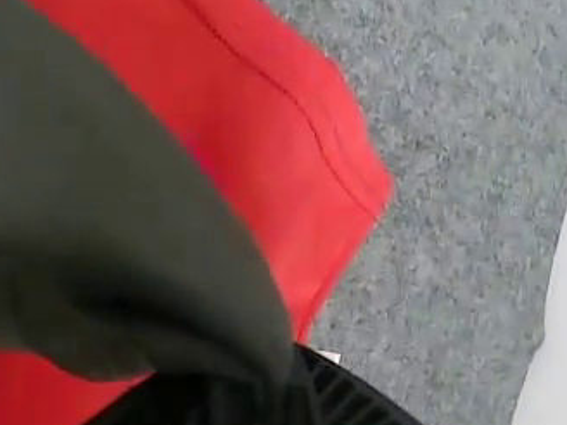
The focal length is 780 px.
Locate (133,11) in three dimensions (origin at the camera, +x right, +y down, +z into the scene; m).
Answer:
(-0.042, -0.056, 0.217)

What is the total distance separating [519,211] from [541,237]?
1.17 inches

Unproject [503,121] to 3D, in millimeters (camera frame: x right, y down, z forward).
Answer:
(113, -46, 399)

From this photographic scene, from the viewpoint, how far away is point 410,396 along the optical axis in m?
0.371

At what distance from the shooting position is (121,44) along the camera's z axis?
0.215 meters

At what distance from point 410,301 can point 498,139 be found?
0.099 m

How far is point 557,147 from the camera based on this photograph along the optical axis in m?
0.440

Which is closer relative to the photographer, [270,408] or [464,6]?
[270,408]

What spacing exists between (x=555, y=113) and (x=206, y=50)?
268 millimetres

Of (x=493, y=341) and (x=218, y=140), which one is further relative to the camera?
(x=493, y=341)

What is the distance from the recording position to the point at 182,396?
0.114 meters

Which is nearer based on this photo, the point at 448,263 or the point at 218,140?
the point at 218,140

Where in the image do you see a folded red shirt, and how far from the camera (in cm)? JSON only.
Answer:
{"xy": [210, 133], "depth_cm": 23.3}

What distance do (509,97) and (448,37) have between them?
60mm

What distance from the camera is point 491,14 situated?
0.381 m

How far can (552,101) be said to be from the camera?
42.9 cm

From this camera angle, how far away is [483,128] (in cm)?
38.8

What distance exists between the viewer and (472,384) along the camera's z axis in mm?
408
